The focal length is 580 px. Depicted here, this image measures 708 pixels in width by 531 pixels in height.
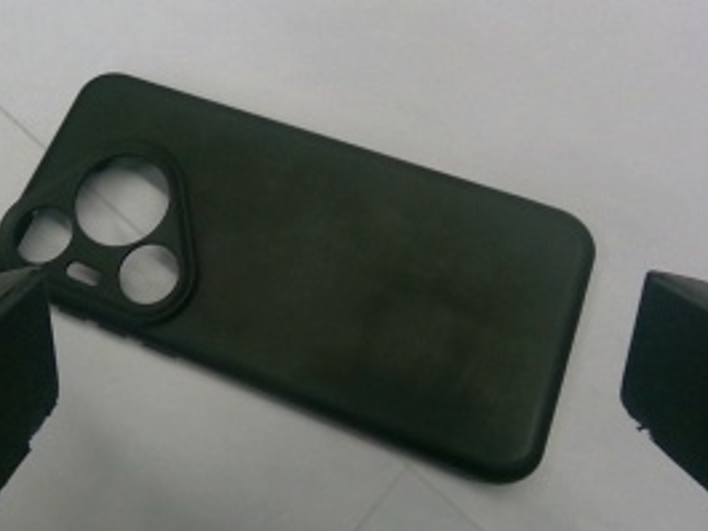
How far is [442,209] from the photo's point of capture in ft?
0.560

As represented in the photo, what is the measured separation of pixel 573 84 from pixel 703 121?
0.040m

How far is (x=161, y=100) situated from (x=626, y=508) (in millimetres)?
176

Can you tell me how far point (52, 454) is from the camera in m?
0.156

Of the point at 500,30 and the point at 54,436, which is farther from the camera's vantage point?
the point at 500,30

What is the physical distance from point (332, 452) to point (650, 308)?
0.095 meters

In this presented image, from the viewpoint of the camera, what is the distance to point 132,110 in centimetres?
17.7

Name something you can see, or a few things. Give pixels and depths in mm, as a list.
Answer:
- phone case (305, 281): 163 mm

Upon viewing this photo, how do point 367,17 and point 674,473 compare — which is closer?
point 674,473

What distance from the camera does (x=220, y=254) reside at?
164mm

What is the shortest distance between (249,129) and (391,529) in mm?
121

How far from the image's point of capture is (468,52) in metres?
0.199

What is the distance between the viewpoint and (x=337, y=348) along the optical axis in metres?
0.158

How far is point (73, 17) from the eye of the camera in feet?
0.653

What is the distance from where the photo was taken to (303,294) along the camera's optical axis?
162 mm

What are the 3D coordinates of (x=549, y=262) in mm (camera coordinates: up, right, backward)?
(1, 53, -168)

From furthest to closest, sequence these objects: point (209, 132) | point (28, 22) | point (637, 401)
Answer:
point (28, 22), point (209, 132), point (637, 401)

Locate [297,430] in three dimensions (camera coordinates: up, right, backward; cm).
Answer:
(-4.6, -1.6, -16.1)
